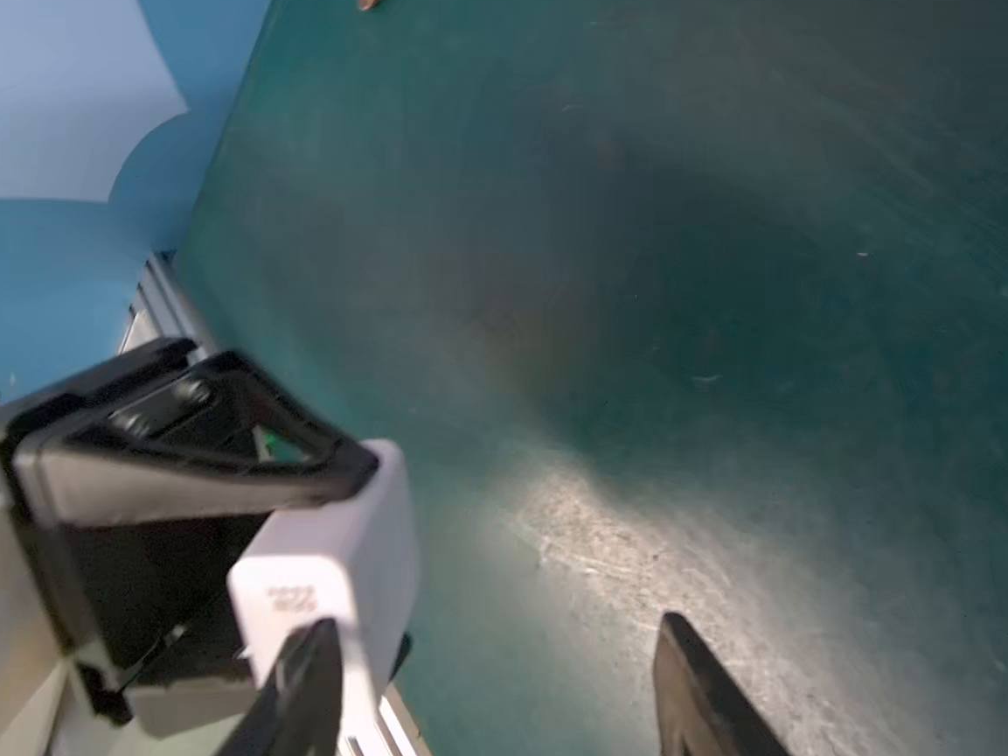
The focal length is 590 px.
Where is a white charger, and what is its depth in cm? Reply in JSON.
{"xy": [330, 560], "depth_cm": 13.1}
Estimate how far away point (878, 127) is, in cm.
23.8
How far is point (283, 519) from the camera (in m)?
0.146
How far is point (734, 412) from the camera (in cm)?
25.8
